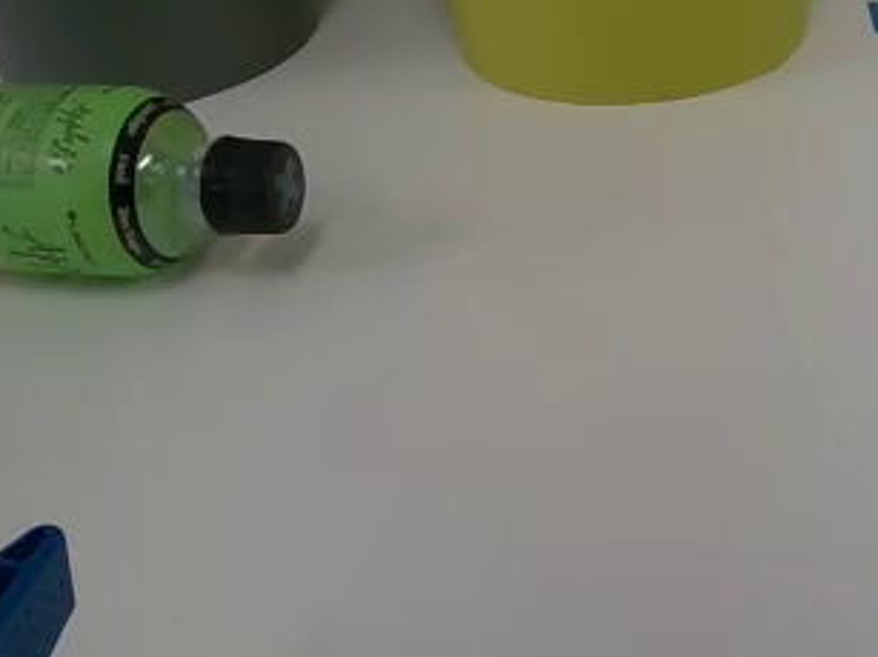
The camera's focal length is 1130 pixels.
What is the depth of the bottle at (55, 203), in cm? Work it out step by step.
True size ≈ 6.0 cm
Opposite edges: (55, 87), (55, 272)
Apparent size = 272 - 87 = 185 px
Distance = focal length × true size / apparent size = 1130 × 6.0 / 185 = 36.6 cm
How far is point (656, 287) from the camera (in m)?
0.344
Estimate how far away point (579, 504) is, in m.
0.271
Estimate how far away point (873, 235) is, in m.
0.355
